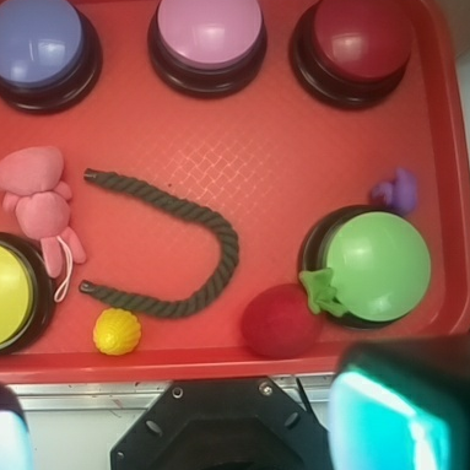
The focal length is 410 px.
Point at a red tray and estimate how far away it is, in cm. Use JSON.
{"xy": [266, 155], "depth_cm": 30.2}
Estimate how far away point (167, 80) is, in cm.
29.4
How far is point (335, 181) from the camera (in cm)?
30.2
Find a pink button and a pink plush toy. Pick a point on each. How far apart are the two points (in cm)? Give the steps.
Pink button: at (209, 14), depth ~ 26.8 cm
Pink plush toy: at (26, 176), depth ~ 26.6 cm
Gap in the image plane ~ 16.5 cm
Depth gap = 26.8 - 26.6 = 0.2 cm
Distance = sqrt(gap in the image plane**2 + depth gap**2) = sqrt(16.5**2 + 0.2**2) = 16.5 cm
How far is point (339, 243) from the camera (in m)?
0.26
